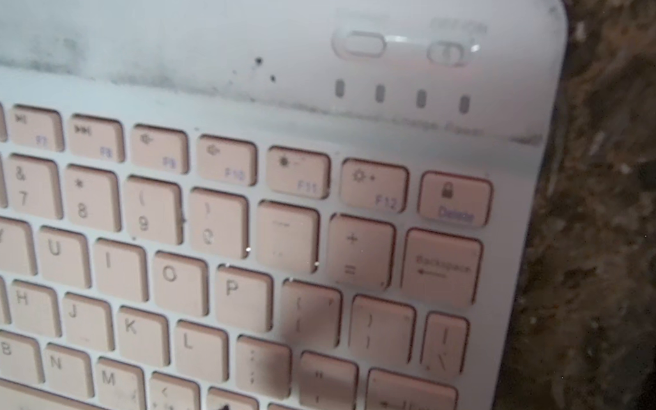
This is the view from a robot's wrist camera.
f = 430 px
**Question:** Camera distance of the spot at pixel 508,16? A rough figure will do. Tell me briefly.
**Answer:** 3 in from the camera.

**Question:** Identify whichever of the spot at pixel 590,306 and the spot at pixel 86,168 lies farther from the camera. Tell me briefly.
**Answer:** The spot at pixel 86,168 is further.

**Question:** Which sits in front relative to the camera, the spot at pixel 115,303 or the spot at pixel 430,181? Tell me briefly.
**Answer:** It's the spot at pixel 430,181.

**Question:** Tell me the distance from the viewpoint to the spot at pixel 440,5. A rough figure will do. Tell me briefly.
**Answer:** I'd say 3 in.

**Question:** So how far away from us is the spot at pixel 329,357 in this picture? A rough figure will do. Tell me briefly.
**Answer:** I'd say 4 in.

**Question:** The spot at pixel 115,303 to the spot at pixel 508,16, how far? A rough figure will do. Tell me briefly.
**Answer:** About 4 in, straight-line.

